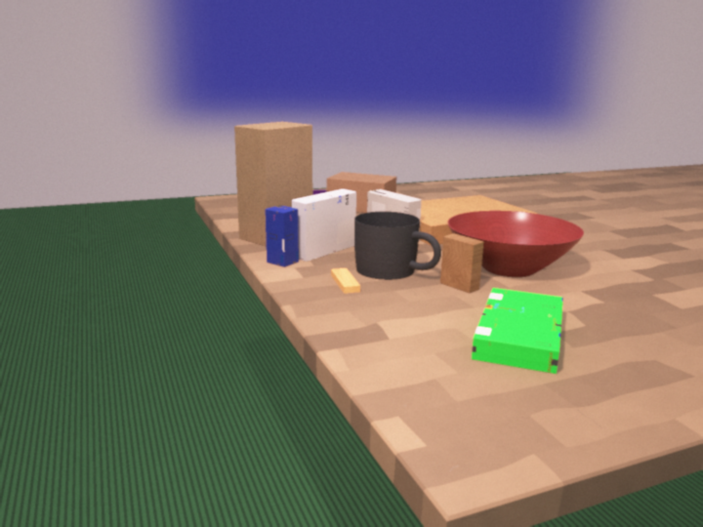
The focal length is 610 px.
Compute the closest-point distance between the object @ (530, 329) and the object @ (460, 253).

0.045 m

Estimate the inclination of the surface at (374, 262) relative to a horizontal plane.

86°

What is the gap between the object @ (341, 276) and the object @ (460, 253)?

0.110 m

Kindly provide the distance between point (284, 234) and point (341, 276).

0.104 m

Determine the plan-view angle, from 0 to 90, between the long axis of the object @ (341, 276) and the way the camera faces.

16°

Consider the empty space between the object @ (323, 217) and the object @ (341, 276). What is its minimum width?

0.066 m

